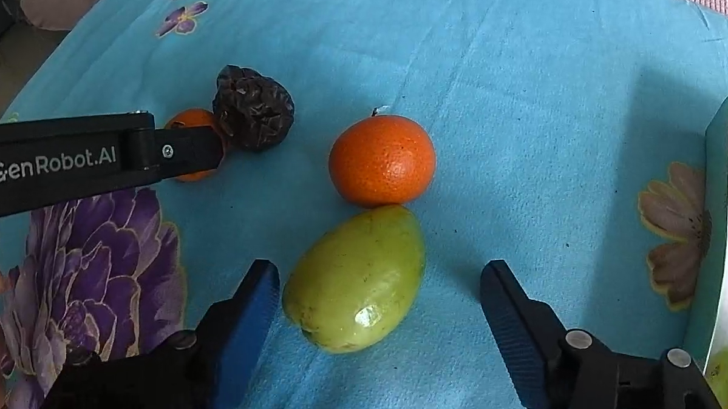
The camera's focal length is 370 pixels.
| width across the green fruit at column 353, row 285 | 3.5 centimetres |
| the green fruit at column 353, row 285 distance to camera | 10.0 centimetres |
